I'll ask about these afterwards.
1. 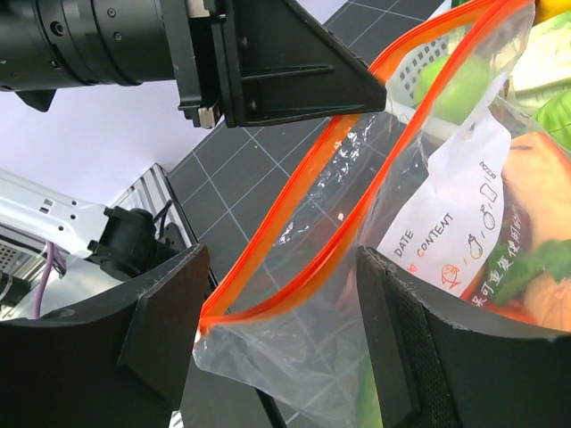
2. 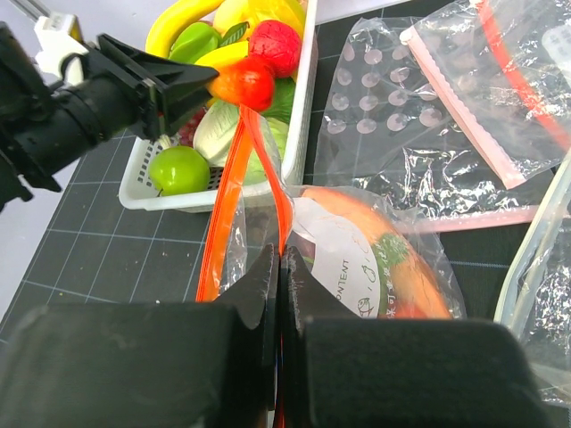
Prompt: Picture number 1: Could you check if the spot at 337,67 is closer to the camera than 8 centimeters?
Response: No.

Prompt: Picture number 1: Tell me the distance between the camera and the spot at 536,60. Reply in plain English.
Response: It's about 32.1 centimeters away.

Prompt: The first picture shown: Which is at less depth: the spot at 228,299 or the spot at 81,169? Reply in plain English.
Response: The spot at 228,299 is nearer.

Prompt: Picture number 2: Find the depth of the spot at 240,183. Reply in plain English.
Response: The camera is 19.2 centimeters from the spot at 240,183.

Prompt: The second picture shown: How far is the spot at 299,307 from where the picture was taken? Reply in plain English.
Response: Roughly 8.1 centimeters from the viewpoint.

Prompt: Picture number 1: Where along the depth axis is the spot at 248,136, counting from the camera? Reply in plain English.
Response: 64.0 centimeters.

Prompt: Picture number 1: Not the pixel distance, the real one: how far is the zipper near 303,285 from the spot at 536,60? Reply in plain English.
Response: The distance is about 32.1 centimeters.

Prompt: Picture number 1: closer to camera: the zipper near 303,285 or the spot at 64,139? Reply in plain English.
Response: Going with the zipper near 303,285.

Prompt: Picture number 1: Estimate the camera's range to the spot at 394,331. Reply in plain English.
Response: About 9.3 centimeters from the camera.

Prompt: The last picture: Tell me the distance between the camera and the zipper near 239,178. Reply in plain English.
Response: Somewhere near 19.3 centimeters.

